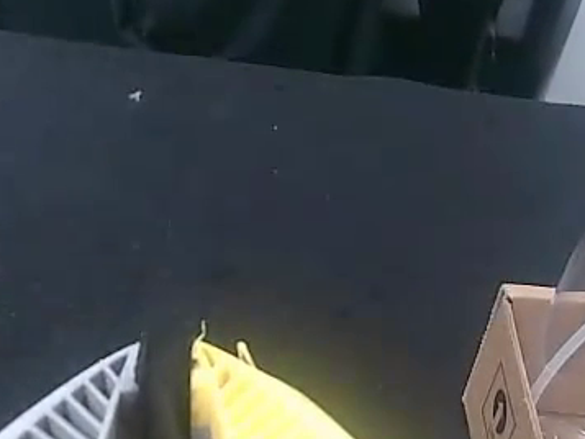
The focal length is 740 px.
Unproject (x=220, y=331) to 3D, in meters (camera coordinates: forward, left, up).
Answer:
(0.265, 0.026, -0.040)

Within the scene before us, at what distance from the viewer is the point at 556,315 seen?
7.84 inches

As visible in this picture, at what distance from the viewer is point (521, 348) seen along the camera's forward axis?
21.5 centimetres

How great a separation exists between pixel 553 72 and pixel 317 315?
5.050 feet

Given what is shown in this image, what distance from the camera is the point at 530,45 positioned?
162.4 centimetres

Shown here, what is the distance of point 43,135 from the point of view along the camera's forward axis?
13.90 inches

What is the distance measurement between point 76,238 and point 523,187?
205 mm

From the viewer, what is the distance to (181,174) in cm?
33.9

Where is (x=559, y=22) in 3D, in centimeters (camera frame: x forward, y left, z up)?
(158.4, -53.9, 40.0)

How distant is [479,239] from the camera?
1.058 feet

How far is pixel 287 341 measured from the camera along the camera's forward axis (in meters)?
0.265

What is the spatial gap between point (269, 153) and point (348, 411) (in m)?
0.152

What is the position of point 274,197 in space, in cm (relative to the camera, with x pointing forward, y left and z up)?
(33.2, 0.8, 1.0)

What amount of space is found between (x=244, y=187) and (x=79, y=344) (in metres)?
0.114

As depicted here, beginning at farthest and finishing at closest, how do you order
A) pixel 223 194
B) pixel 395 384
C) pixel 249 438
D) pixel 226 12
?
pixel 226 12 > pixel 223 194 > pixel 395 384 > pixel 249 438

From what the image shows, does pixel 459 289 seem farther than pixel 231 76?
No

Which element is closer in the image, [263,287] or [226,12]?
[263,287]

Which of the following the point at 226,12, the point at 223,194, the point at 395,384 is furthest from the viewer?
the point at 226,12

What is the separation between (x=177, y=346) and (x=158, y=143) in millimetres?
131

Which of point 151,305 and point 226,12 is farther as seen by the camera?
point 226,12

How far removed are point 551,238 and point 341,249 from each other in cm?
9.2

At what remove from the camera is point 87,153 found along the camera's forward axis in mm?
345

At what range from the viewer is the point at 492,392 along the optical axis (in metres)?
0.221
